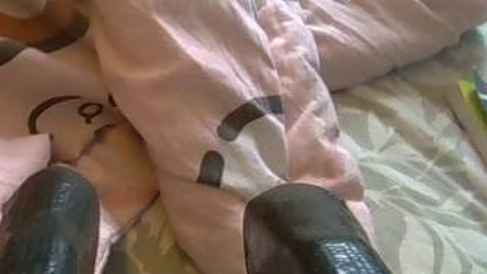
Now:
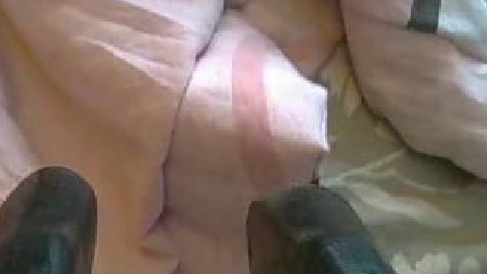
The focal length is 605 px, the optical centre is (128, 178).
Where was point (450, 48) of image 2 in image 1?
[233, 199]
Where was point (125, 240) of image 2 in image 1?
out of view
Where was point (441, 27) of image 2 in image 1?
[224, 182]
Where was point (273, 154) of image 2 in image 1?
out of view
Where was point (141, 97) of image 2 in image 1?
out of view
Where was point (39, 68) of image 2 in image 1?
out of view
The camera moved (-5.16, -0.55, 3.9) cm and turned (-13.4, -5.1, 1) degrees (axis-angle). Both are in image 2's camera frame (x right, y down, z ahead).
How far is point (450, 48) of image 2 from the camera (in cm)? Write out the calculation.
In image 1: (233, 199)
Lens distortion: small
Without the rotation = (233, 199) rotated by (13.4, 5.1, -1) degrees = (292, 52)
Shift in x = 292 - 450 = -158 px
Pixels from centre = 292 - 128 = 164 px
Depth = (focal length * move right - pixels from centre * move ahead) / shift = (605 * (-5.16) - 164 * 3.9) / (-158) = (-3121.8 - 639.6) / (-158) = -3761.4 / (-158) = 23.8 cm
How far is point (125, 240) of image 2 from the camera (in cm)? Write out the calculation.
In image 1: out of view, so can't triangulate
Estimated depth ~ 21.6 cm
